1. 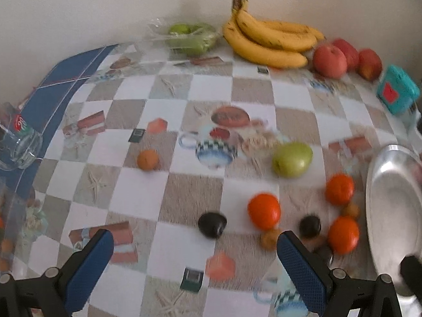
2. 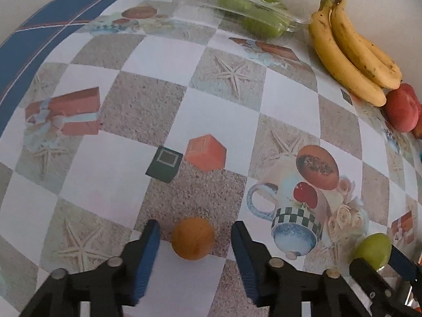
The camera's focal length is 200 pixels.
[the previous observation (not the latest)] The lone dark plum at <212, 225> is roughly 0.028 m across.
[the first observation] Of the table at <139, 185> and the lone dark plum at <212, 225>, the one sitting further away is the table.
